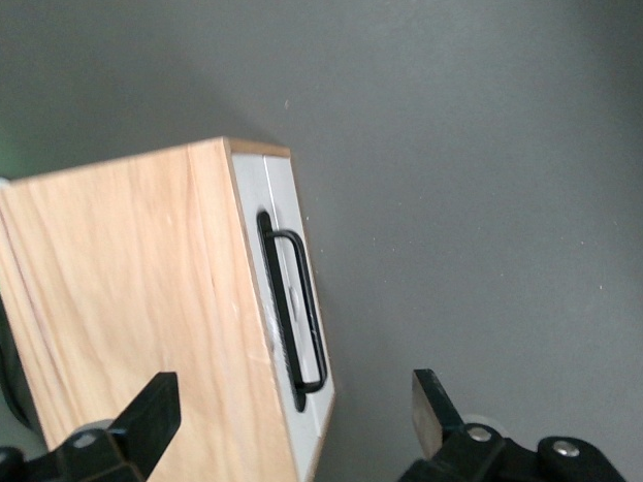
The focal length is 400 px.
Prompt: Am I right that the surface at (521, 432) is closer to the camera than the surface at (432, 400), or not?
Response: No.

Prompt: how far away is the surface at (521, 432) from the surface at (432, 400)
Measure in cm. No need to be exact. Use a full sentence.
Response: The Euclidean distance from the surface at (432, 400) to the surface at (521, 432) measures 51 centimeters.

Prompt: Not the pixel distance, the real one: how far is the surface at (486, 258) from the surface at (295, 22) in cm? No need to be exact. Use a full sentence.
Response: The estimated distance from the surface at (295, 22) to the surface at (486, 258) is 38 centimeters.

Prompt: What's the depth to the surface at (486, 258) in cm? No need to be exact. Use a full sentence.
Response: Looking through the camera, the surface at (486, 258) is about 50 centimeters away.

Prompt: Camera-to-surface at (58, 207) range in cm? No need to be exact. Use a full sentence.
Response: Relative to the camera, the surface at (58, 207) sits at a depth of 35 centimeters.

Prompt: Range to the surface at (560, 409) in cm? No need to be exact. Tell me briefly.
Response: The depth at the surface at (560, 409) is 52 centimeters.

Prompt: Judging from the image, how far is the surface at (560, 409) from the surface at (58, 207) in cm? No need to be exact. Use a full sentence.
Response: In the real scene, the surface at (560, 409) and the surface at (58, 207) are separated by 62 centimeters, point to point.

